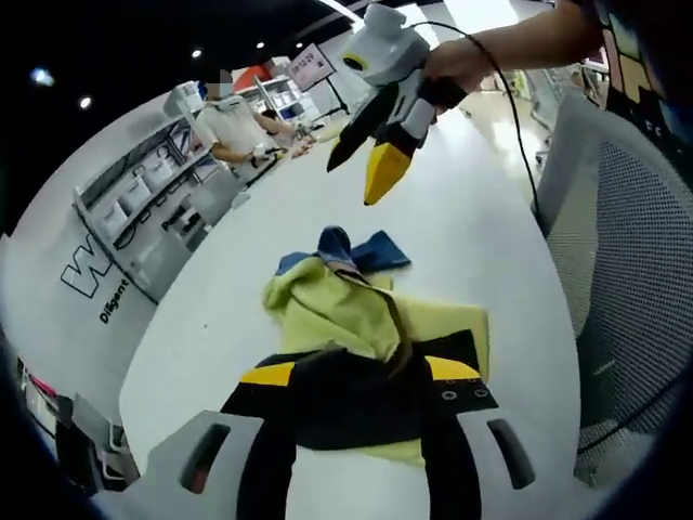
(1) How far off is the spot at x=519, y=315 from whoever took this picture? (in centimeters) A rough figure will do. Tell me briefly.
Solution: Roughly 17 centimetres from the viewpoint.
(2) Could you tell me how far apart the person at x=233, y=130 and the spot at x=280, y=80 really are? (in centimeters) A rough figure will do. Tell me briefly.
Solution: Approximately 322 centimetres.
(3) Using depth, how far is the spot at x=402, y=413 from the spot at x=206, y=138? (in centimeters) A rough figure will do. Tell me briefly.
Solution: Straight line: 163 centimetres.
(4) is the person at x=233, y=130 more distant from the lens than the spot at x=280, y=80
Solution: no
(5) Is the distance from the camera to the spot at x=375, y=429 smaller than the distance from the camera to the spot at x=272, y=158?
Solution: yes
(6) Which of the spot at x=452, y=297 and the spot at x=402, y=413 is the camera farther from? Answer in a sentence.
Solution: That's the spot at x=452, y=297.
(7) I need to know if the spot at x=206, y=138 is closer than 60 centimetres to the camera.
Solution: no
